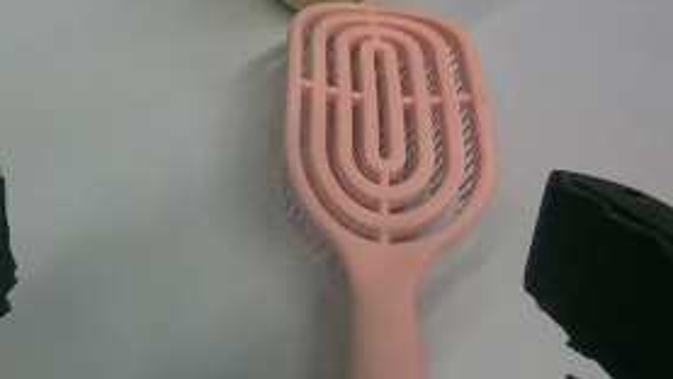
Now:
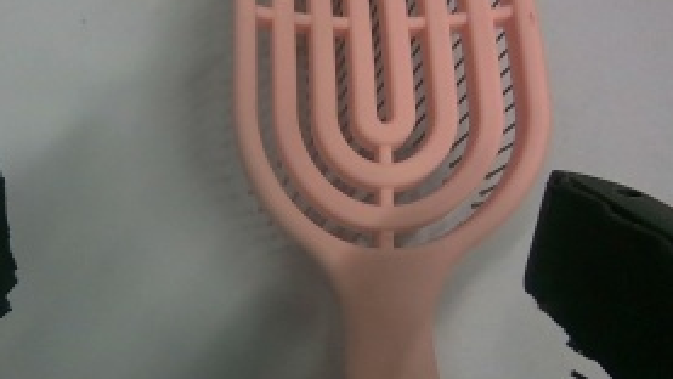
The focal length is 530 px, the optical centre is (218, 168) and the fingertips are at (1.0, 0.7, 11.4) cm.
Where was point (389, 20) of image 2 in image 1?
[389, 98]
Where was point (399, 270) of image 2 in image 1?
[392, 260]
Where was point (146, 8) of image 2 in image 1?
[216, 86]
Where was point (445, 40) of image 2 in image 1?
[426, 110]
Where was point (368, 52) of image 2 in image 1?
[374, 113]
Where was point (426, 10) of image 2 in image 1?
[414, 93]
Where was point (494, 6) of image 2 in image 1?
[458, 92]
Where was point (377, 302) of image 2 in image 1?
[376, 278]
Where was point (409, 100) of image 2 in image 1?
[400, 148]
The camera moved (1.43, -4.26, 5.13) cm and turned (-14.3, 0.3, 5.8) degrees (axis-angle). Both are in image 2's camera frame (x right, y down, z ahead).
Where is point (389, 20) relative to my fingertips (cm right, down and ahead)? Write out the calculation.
Same point in image 1: (389, 98)
Lens distortion: small
With the camera's turn undone = (389, 98) rotated by (14.3, -0.3, -5.8) degrees = (383, -62)
Disparity in y = -62 − 20 = -82 px
Pixels from centre = -62 − 168 = -230 px
Depth = (focal length × move down − pixels from centre × move ahead) ÷ disparity = (530 × (-4.26) − (-230) × 5.13) ÷ (-82) = (-2257.8 − (-1179.9)) ÷ (-82) = -1077.9 ÷ (-82) = 13.1 cm
Right of the camera = (x − centre x) × depth ÷ focal length = (389 − 218) × 13.1 ÷ 530 = 4.2 cm
Down from the camera = (y − centre y) × depth ÷ focal length = (20 − 168) × 13.1 ÷ 530 = -3.7 cm
From the fingertips = (right, down, depth) − fingertips = (4.2, -3.7, 13.1) − (1.0, 0.7, 11.4) = (3.2, -4.4, 1.7) cm
Between the fingers? no
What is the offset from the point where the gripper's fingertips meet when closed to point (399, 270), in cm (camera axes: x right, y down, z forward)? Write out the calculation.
Same point in image 1: (392, 260)
Lens distortion: small
With the camera's turn undone = (392, 260) rotated by (14.3, -0.3, -5.8) degrees = (389, 109)
Disparity in y = 109 − 270 = -161 px
Pixels from centre = 109 − 168 = -59 px
Depth = (focal length × move down − pixels from centre × move ahead) ÷ disparity = (530 × (-4.26) − (-59) × 5.13) ÷ (-161) = (-2257.8 − (-302.67)) ÷ (-161) = -1955.13 ÷ (-161) = 12.1 cm
Right of the camera = (x − centre x) × depth ÷ focal length = (399 − 218) × 12.1 ÷ 530 = 4.1 cm
Down from the camera = (y − centre y) × depth ÷ focal length = (270 − 168) × 12.1 ÷ 530 = 2.3 cm
From the fingertips = (right, down, depth) − fingertips = (4.1, 2.3, 12.1) − (1.0, 0.7, 11.4) = (3.1, 1.6, 0.7) cm
Between the fingers? no
